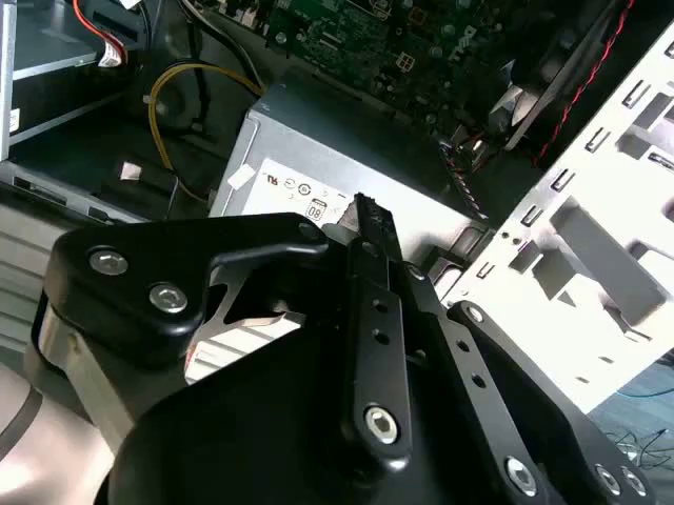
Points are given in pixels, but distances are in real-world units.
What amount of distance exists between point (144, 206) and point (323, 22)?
0.188m

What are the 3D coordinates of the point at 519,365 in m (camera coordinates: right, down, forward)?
(0.046, 0.029, 0.104)

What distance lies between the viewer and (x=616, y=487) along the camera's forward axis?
77 millimetres

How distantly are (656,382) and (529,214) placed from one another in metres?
2.002

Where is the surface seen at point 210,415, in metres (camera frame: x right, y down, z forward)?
(-0.019, 0.025, 0.062)

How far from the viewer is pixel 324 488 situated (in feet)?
0.197

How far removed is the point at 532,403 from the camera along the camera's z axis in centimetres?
9.7

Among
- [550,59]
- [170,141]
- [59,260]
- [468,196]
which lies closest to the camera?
[59,260]

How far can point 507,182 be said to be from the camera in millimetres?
237

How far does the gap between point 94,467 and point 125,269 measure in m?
0.423

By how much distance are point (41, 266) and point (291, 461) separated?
0.244 m

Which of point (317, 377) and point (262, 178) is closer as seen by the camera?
point (317, 377)

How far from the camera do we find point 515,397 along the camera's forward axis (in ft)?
0.329

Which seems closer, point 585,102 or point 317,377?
point 317,377

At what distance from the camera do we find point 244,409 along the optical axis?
6.6cm

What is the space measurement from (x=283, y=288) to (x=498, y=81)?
0.709 feet

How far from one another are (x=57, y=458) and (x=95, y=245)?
1.366ft

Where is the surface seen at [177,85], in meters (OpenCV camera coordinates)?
(-0.130, -0.135, 0.341)

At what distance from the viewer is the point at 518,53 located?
0.787 ft

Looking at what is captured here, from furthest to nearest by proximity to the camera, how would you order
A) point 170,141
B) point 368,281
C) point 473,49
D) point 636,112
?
point 170,141 > point 473,49 > point 636,112 > point 368,281

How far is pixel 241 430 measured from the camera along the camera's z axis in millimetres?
62

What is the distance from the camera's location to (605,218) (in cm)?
38.6
